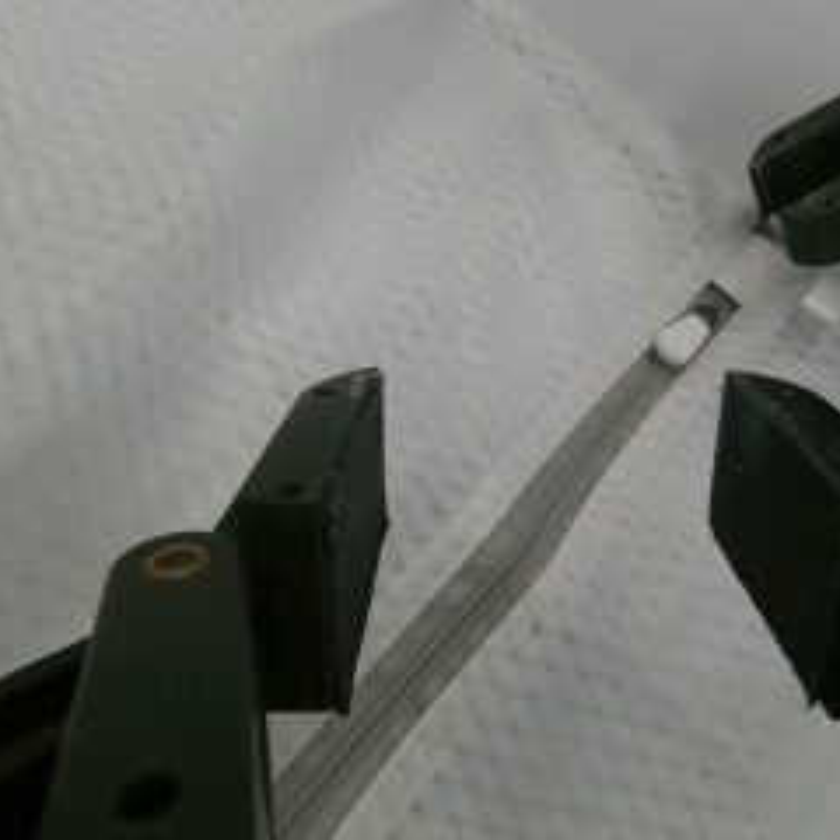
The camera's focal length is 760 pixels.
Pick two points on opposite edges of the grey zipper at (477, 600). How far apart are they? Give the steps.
True size ~ 1.3 cm
Endpoints: (450, 578), (499, 618)
Size in pixels = sqrt((499 - 450)**2 + (618 - 578)**2) = 63 px
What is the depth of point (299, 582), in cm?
7.8
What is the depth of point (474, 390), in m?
0.183
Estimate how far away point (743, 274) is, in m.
0.232
